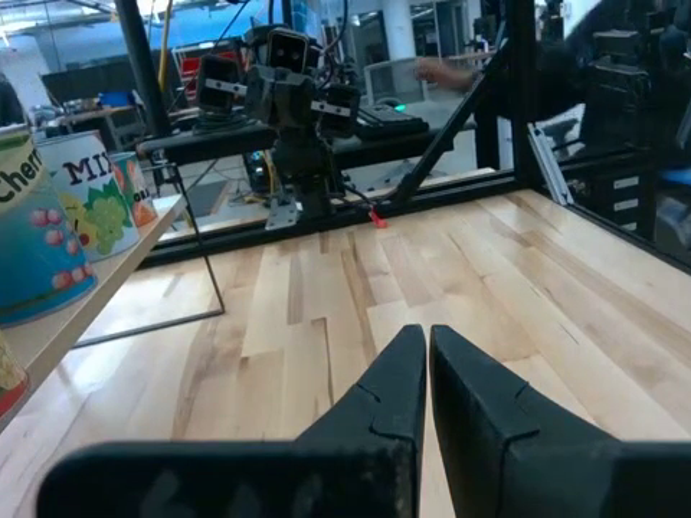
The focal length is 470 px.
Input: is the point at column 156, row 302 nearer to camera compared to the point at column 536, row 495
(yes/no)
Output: no
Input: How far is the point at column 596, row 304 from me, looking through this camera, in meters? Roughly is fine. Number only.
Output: 0.42
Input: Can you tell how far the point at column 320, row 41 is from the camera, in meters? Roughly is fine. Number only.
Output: 0.60
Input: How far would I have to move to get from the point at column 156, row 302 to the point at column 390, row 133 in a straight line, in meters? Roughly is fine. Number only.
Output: 0.68
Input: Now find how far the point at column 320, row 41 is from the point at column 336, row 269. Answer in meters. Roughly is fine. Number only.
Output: 0.29
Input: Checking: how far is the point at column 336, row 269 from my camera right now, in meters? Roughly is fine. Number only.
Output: 0.62
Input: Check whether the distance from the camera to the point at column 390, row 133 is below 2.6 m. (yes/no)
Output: yes
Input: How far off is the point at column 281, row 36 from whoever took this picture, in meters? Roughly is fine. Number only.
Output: 0.58
